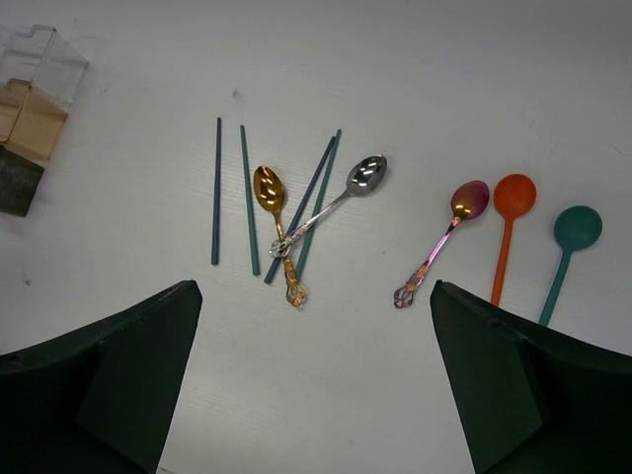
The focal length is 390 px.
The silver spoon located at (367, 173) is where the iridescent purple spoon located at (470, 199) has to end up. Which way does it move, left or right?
left
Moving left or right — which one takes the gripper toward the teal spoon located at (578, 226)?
right
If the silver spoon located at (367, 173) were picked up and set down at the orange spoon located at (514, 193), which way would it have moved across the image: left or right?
right
